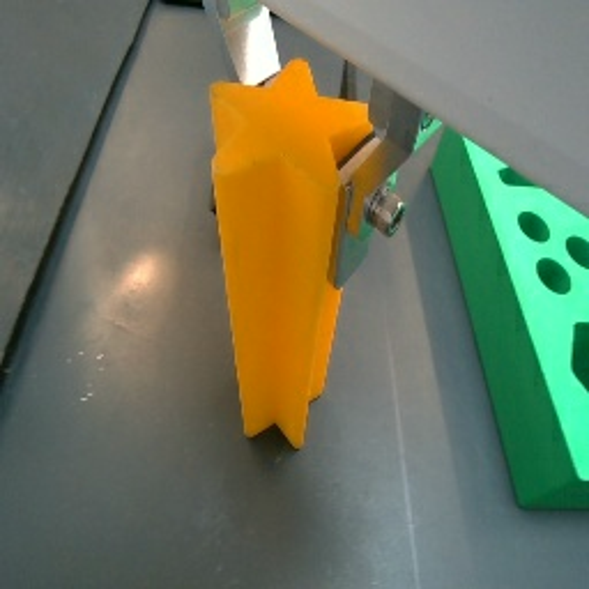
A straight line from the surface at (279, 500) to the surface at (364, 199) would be 15 cm long.
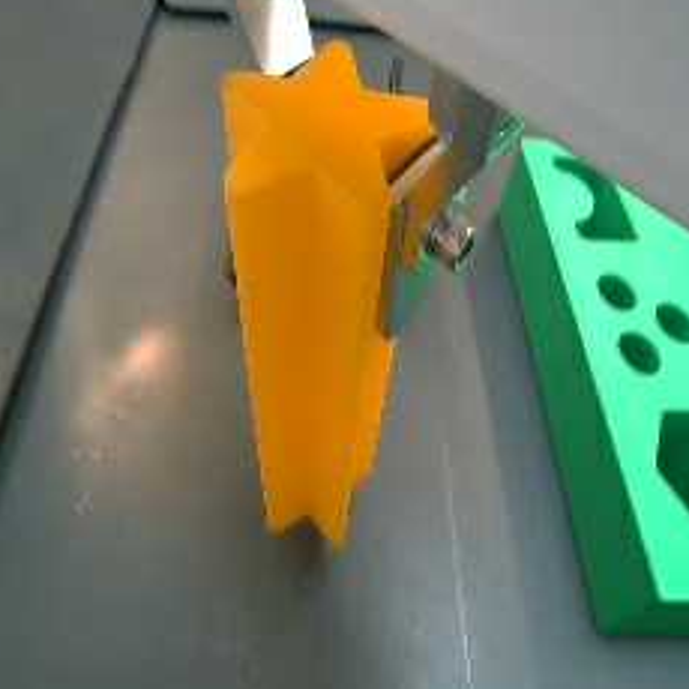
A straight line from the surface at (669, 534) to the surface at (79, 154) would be 40 cm long.
